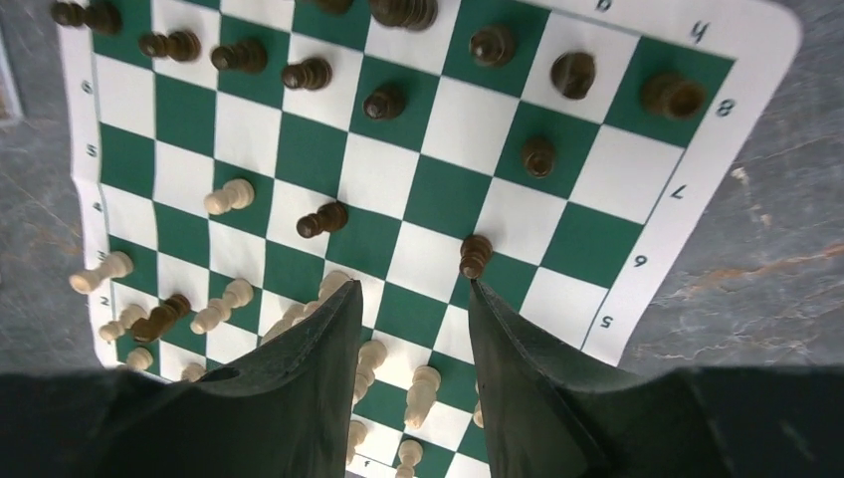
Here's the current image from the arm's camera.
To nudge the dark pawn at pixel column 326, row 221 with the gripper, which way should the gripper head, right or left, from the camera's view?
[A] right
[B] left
B
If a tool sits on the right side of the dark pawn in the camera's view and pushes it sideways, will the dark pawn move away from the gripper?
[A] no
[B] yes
B
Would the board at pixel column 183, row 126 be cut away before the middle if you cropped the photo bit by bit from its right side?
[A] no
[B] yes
A
